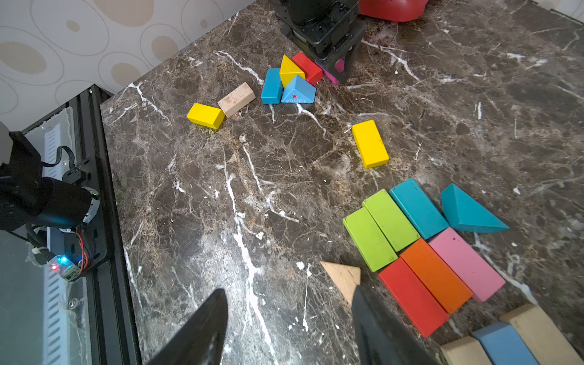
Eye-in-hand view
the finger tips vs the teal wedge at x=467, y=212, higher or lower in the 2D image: lower
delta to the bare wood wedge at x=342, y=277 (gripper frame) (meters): right by 0.051, down by 0.084, forward by 0.081
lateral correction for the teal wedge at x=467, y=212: right
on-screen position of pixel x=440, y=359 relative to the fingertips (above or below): below
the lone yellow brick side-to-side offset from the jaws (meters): right by 0.100
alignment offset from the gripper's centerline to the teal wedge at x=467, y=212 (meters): right by 0.173, down by 0.028
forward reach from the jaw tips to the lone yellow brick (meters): 0.197
